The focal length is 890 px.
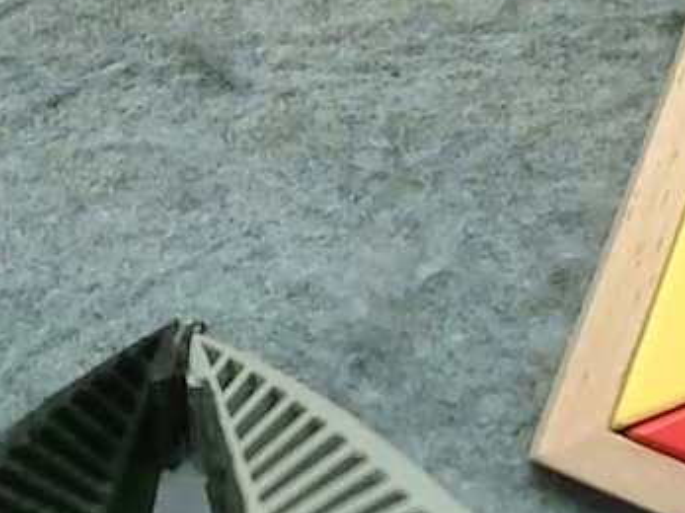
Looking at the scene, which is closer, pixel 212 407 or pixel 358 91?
pixel 212 407

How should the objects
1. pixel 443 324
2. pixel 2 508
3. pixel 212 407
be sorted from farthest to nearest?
1. pixel 443 324
2. pixel 212 407
3. pixel 2 508

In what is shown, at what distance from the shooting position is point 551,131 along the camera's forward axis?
17.8 cm

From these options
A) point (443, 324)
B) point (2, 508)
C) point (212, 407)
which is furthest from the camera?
point (443, 324)

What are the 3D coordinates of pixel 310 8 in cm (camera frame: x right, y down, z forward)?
(-0.7, -5.2, 18.6)

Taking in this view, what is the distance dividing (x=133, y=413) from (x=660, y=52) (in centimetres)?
12.6

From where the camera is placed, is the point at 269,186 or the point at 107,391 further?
the point at 269,186

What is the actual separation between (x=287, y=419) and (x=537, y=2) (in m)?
0.113

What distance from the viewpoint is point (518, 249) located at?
0.172m

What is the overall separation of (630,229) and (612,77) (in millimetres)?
34

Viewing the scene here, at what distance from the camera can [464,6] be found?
185 millimetres

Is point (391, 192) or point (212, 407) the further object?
point (391, 192)

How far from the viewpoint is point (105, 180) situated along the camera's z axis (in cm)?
17.8

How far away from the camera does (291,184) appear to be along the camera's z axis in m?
0.177

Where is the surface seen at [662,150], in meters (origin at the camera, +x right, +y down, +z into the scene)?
(0.056, -0.019, 0.167)

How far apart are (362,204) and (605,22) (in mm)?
60

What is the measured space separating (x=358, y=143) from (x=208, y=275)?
0.040m

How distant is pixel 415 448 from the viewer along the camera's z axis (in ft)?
0.538

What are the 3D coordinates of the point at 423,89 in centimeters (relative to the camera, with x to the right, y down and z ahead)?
(1.6, -3.3, 18.1)

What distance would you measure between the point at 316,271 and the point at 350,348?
0.052 feet

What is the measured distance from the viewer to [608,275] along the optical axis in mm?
162

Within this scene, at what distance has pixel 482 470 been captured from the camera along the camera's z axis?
16.3cm

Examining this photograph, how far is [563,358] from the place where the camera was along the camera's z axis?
6.58 inches
